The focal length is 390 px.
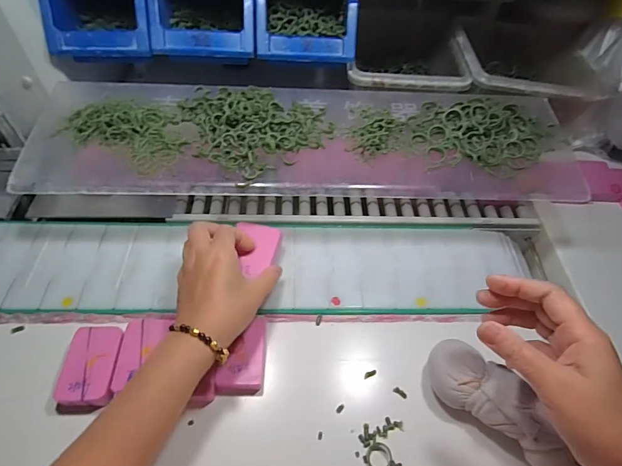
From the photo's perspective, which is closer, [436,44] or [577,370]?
[577,370]

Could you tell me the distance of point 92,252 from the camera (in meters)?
0.46

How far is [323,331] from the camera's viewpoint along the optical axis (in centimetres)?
41.6

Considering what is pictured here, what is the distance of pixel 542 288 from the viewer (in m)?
0.28

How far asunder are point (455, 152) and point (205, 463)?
0.41 meters

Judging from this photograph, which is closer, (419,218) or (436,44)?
(419,218)

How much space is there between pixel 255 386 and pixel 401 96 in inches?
15.45

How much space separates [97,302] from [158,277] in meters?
0.07

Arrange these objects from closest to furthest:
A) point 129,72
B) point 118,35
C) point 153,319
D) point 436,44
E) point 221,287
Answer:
point 221,287 < point 153,319 < point 118,35 < point 436,44 < point 129,72

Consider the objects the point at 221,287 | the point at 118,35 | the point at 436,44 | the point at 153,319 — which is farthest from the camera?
the point at 436,44

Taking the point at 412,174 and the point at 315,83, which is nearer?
the point at 412,174

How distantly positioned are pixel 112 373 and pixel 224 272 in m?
0.14

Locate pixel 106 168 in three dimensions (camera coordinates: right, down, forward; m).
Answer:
(-0.213, -0.067, 0.414)

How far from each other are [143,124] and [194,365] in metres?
0.27

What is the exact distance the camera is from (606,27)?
55.3cm

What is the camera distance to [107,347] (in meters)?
0.38

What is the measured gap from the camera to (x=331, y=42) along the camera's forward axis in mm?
491

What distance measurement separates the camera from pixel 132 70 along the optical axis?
69.2cm

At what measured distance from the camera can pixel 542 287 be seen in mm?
282

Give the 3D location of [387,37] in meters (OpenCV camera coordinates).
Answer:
(0.125, -0.320, 0.644)

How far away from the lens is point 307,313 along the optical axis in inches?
16.78

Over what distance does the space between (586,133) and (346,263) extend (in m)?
0.47

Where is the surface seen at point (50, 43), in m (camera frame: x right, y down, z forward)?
(-0.317, -0.231, 0.489)
